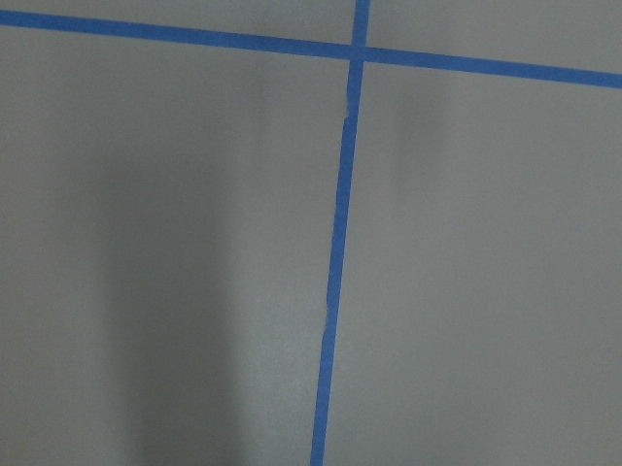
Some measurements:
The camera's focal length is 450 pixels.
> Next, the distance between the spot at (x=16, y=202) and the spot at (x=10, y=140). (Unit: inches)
1.7
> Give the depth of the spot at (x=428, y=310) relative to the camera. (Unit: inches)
13.3
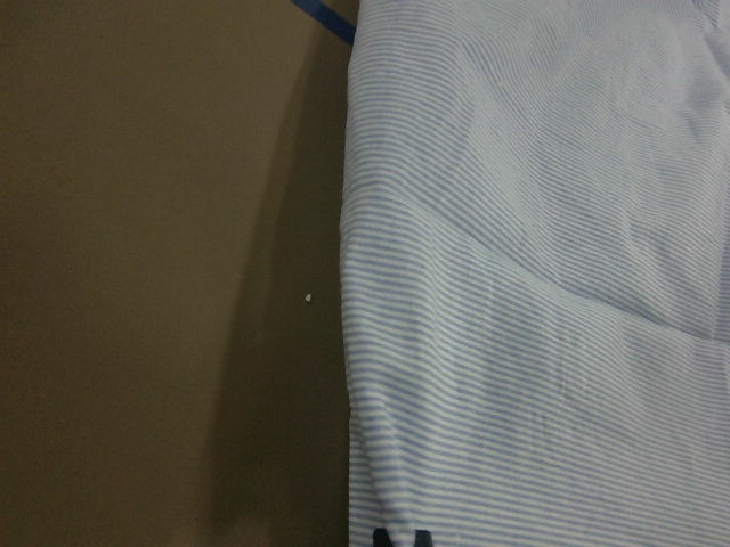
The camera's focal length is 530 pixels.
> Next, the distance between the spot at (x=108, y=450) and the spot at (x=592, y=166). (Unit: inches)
9.3
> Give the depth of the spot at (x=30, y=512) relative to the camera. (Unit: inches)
5.5
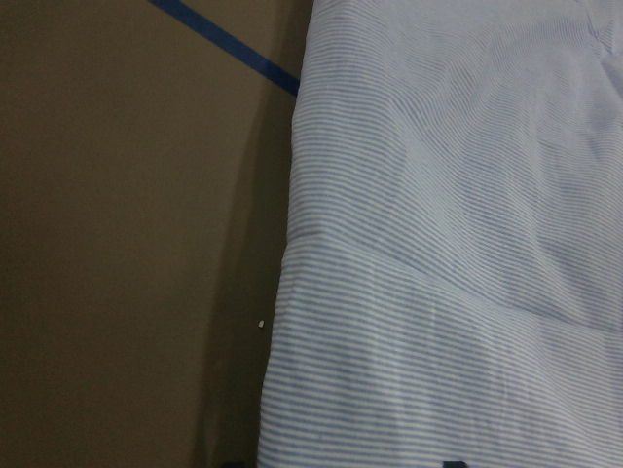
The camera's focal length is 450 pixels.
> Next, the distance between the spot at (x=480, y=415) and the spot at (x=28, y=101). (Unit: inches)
8.3
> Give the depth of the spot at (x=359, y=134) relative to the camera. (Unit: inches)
7.2
